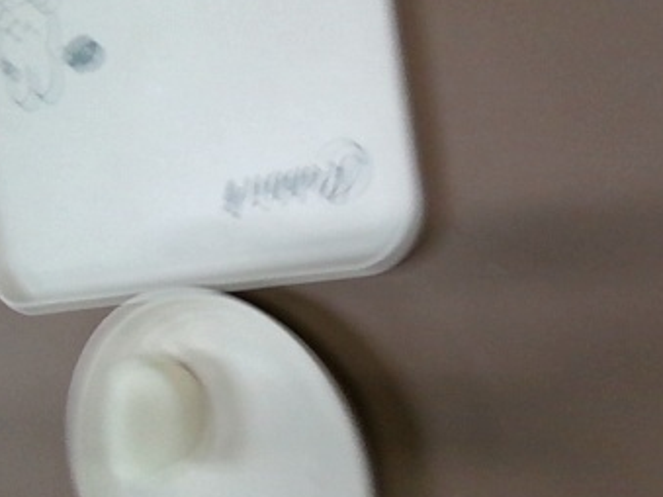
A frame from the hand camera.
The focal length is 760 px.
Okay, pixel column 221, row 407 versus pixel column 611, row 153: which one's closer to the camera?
pixel column 611, row 153

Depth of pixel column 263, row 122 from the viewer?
14.9 inches

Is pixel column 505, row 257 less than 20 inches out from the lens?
yep

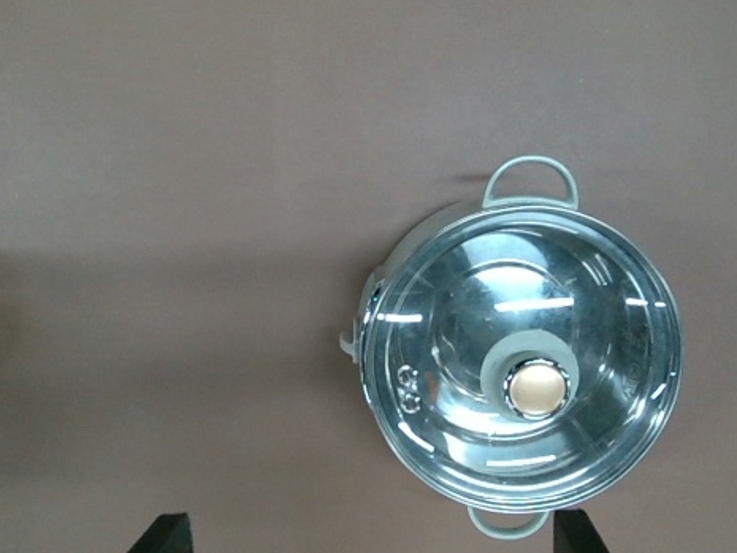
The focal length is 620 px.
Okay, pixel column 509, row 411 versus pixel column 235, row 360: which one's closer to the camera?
pixel column 509, row 411

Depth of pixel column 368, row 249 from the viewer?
22.9 inches

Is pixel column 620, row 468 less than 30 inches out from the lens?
yep

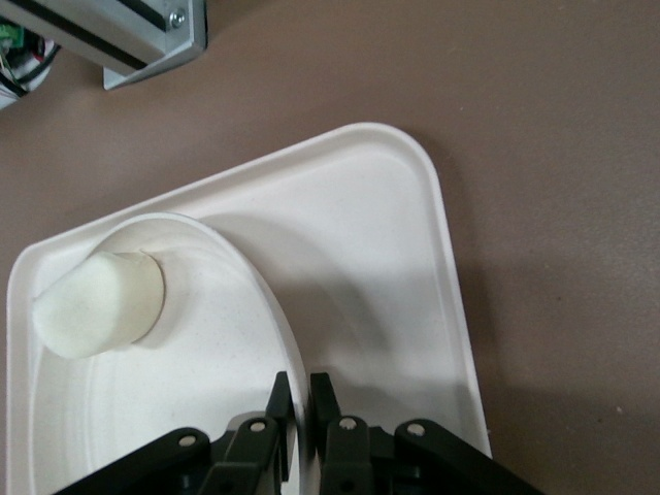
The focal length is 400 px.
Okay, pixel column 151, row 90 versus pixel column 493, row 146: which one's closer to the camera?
pixel column 493, row 146

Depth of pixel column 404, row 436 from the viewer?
4.2 inches

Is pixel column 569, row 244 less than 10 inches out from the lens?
yep

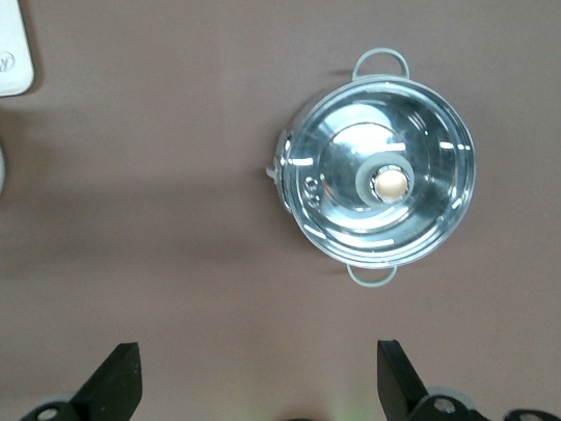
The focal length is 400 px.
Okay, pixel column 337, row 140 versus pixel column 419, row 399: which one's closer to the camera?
pixel column 419, row 399

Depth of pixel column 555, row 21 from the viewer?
22.8 inches

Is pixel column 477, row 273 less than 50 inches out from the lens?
yep

